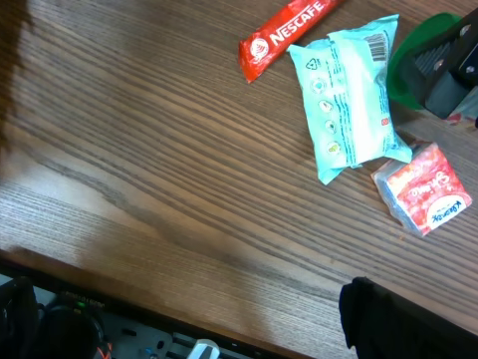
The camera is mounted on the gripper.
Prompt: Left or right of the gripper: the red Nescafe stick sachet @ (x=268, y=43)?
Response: right

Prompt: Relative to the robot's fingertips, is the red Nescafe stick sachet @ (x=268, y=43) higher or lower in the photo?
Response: higher

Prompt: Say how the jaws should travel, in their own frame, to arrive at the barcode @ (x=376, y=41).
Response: right: 14.1 centimetres, up: 5.9 centimetres, forward: 19.5 centimetres

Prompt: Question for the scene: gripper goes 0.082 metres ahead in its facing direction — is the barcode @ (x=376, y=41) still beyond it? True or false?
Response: true

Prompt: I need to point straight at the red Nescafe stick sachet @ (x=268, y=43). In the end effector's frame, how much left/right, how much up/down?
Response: right: 6.2 centimetres, up: 5.6 centimetres

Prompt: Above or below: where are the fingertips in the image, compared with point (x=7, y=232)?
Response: below

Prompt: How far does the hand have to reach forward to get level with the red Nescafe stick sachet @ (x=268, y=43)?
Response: 21.7 centimetres

